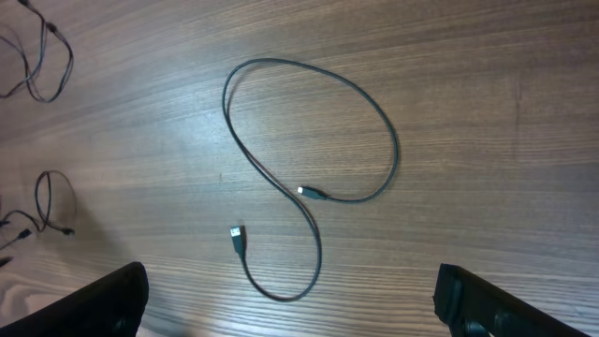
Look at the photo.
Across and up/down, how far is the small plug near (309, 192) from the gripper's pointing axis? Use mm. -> right by 15 millimeters, then down by 126 millimeters
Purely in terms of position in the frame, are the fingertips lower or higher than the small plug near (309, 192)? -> lower
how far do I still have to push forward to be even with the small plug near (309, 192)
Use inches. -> 11.1 inches
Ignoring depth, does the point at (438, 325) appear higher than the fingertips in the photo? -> no
